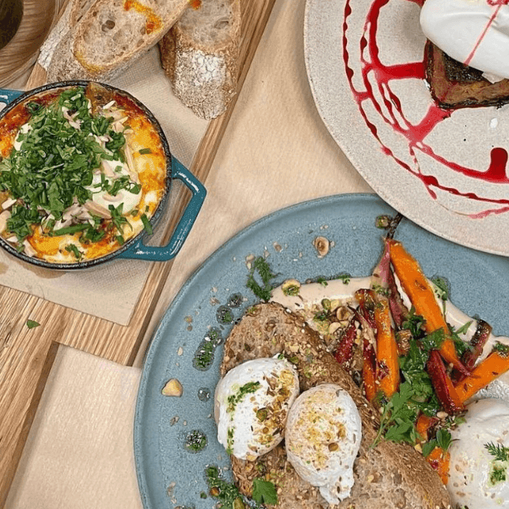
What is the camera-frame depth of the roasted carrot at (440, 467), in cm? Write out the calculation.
Edges: (427, 456), (447, 483)
Physical span parallel to the image plane ≈ 2.1 cm
Span in pixels = √((447 - 427)² + (483 - 456)²) = 34 px
Focal length ≈ 600 px
Depth = focal length · physical span / span in pixels = 600 · 2.1 / 34 = 37.1 cm
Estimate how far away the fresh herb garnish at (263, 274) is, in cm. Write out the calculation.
Edges: (264, 258), (255, 295)
Physical span parallel to the image plane ≈ 2.4 cm
Span in pixels = √((264 - 255)² + (295 - 258)²) = 38 px
Depth = focal length · physical span / span in pixels = 600 · 2.4 / 38 = 37.9 cm
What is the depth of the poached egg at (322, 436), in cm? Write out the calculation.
Edges: (340, 386), (322, 496)
Physical span parallel to the image plane ≈ 6.3 cm
Span in pixels = √((340 - 322)² + (496 - 386)²) = 111 px
Depth = focal length · physical span / span in pixels = 600 · 6.3 / 111 = 34.1 cm
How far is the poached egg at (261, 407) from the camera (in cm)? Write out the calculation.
Edges: (254, 359), (254, 460)
Physical span parallel to the image plane ≈ 5.8 cm
Span in pixels = 460 - 359 = 101 px
Depth = focal length · physical span / span in pixels = 600 · 5.8 / 101 = 34.5 cm
